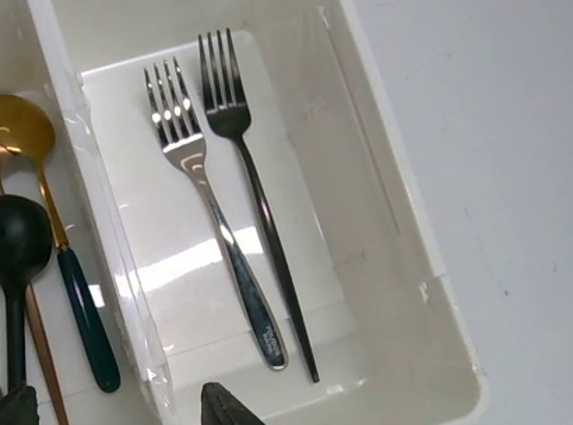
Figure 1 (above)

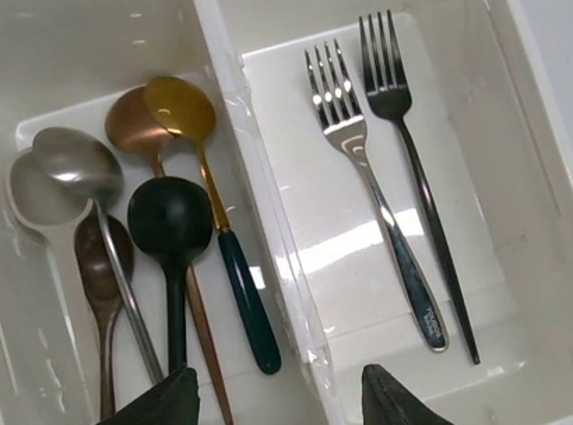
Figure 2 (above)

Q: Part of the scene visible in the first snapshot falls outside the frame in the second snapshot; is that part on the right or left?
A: Right
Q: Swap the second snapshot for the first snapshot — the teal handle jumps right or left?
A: Left
